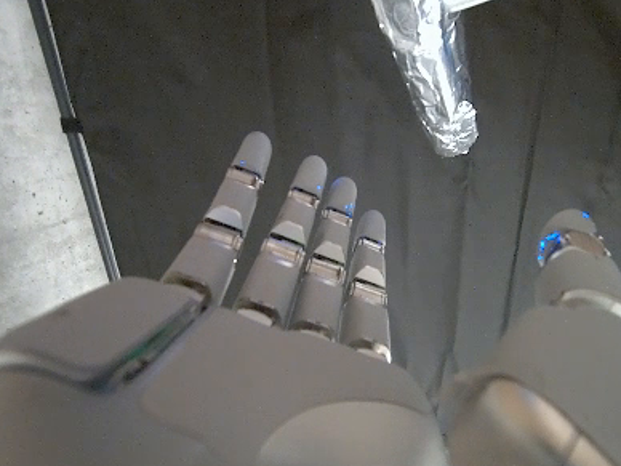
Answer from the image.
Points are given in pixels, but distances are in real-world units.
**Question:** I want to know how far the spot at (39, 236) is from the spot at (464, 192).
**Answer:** I'd say 31 inches.

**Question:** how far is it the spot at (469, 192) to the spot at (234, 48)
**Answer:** About 16 inches apart.

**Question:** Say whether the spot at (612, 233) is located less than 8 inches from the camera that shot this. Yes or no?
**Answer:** No

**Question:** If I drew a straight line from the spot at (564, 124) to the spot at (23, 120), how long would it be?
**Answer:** ~35 inches

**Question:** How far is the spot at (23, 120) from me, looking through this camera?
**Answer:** The depth is 28 inches.

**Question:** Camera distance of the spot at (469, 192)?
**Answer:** About 20 inches from the camera.

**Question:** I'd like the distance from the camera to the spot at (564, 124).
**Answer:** Its depth is about 18 inches.

